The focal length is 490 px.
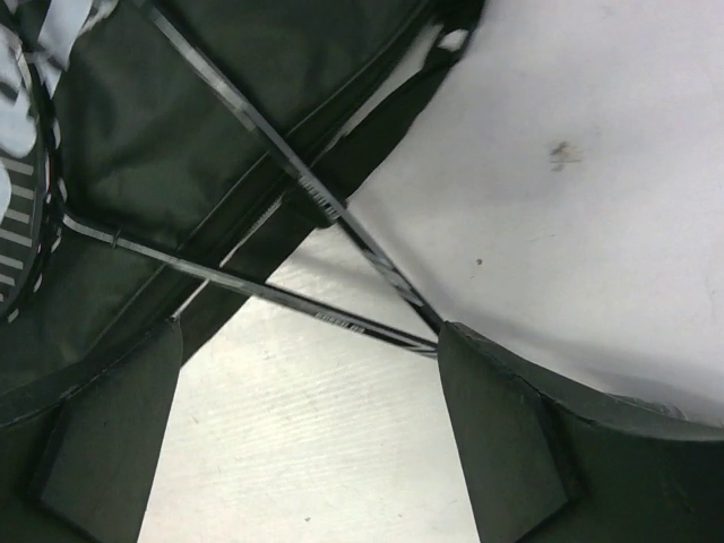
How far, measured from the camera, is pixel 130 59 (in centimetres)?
16.1

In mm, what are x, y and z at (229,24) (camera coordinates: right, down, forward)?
(-44, -83, 160)

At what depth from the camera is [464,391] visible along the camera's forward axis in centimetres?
12.7

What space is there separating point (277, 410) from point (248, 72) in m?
0.148

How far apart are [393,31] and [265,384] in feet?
0.506

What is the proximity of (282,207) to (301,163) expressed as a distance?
20 millimetres

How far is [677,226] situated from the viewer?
0.204m

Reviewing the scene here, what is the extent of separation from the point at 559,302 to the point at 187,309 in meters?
0.158

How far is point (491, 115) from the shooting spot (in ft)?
0.598

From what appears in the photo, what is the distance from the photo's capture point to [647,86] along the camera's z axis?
0.596ft

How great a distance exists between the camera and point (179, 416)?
0.745 ft

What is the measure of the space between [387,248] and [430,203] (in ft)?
0.081

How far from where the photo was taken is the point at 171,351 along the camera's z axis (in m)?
0.137

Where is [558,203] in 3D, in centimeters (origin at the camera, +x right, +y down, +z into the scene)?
(7.6, -2.7, 19.7)

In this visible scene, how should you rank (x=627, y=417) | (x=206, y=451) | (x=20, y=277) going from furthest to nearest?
(x=206, y=451), (x=20, y=277), (x=627, y=417)

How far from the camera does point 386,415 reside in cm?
23.4

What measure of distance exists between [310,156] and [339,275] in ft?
0.170

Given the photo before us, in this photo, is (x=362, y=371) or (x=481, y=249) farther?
(x=362, y=371)

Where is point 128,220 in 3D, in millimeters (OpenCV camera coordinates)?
(-92, -20, 185)

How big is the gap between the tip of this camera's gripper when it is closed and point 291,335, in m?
0.068

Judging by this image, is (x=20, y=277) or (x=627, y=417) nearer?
(x=627, y=417)

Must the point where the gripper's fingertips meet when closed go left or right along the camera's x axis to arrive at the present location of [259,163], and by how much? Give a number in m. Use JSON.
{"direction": "left", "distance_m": 0.021}

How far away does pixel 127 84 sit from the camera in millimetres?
164

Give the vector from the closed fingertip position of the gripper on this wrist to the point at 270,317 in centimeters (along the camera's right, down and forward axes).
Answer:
(-2.3, 0.2, 6.1)

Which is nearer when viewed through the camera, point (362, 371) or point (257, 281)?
point (257, 281)

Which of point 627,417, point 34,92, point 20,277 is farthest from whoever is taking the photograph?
point 20,277

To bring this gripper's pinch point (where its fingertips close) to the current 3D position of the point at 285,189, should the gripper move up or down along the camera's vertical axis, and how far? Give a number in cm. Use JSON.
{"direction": "up", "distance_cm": 4.9}
